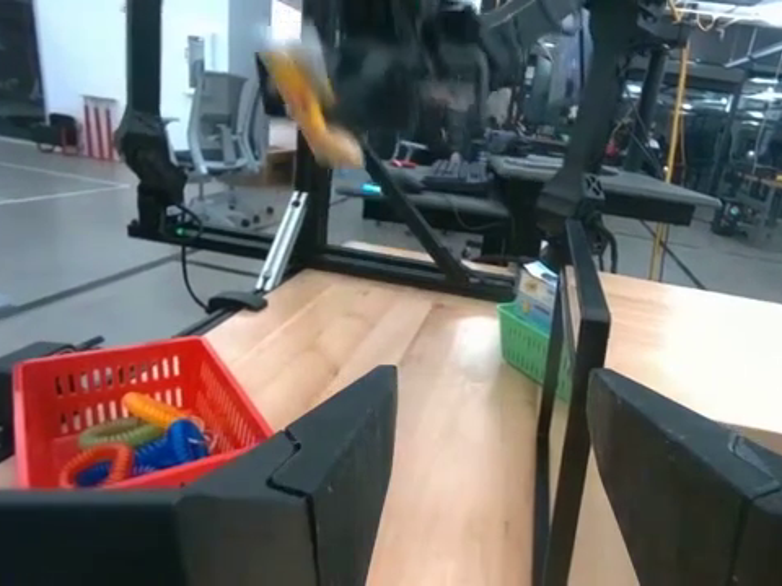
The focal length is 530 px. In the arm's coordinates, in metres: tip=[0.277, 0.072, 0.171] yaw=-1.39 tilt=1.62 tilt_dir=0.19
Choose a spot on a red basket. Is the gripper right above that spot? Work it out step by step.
Red basket: pixel (72, 388)
Where the gripper would land: below the image
Error right in the image ≈ -0.249 m
Error up in the image ≈ 0.216 m
Image right, in the arm's axes = (cos(yaw), sin(yaw)) = (cos(-1.39), sin(-1.39)) = (0.180, -0.984)
Image up, in the arm's axes = (-sin(yaw), cos(yaw)) = (0.984, 0.180)
Move = error right × image right + error up × image up = -0.249 × (0.180, -0.984) + 0.216 × (0.984, 0.180) = (0.168, 0.284) m
Target = tip + move = (0.277, 0.072) + (0.168, 0.284) = (0.445, 0.356) m
Length of the move = √(0.168² + 0.284²) = 0.330 m
Lined up (within 0.02 m)? 0.330 ≥ 0.02, so no
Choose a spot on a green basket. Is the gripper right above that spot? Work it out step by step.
Green basket: pixel (525, 341)
Where the gripper would land: below the image
Error right in the image ≈ 0.080 m
Error up in the image ≈ 0.386 m
Image right, in the arm's axes = (cos(yaw), sin(yaw)) = (cos(-1.39), sin(-1.39)) = (0.180, -0.984)
Image up, in the arm's axes = (-sin(yaw), cos(yaw)) = (0.984, 0.180)
Move = error right × image right + error up × image up = 0.080 × (0.180, -0.984) + 0.386 × (0.984, 0.180) = (0.394, -0.009) m
Target = tip + move = (0.277, 0.072) + (0.394, -0.009) = (0.671, 0.063) m
Length of the move = √(0.394² + (-0.009)²) = 0.394 m
Lined up (within 0.02 m)? 0.394 ≥ 0.02, so no
